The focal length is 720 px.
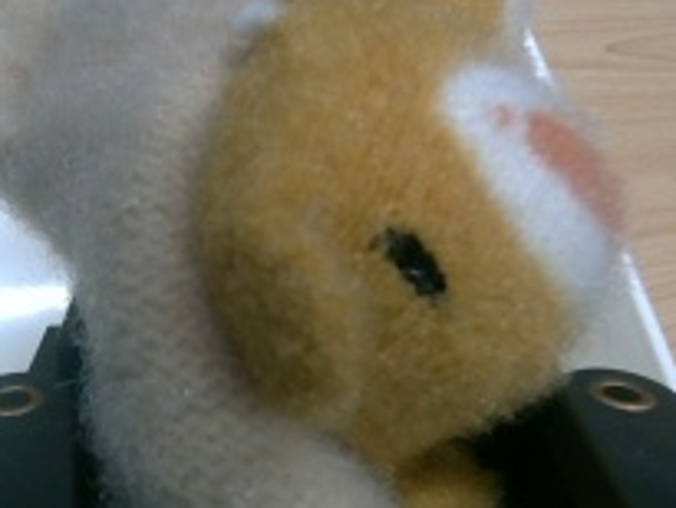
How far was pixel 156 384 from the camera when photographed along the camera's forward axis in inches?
2.67

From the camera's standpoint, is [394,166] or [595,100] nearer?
[394,166]

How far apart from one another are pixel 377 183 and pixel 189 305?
0.83 inches

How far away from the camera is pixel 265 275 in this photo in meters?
0.065

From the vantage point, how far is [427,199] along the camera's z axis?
68 millimetres

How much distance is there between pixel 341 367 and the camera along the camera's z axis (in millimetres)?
66

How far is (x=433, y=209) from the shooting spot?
0.067m

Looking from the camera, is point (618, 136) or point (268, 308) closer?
point (268, 308)

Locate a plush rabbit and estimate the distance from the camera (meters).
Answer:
[301,321], 0.065 meters

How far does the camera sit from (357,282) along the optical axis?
0.066m

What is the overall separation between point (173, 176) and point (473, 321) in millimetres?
32

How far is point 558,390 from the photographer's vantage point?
8.2cm

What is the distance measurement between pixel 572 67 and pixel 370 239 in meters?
0.285

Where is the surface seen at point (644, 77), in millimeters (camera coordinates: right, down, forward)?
(130, -75, 339)

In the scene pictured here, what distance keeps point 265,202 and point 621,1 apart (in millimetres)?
336

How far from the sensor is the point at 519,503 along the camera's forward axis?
0.083 m

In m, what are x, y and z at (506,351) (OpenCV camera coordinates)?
(0.015, 0.009, 0.070)
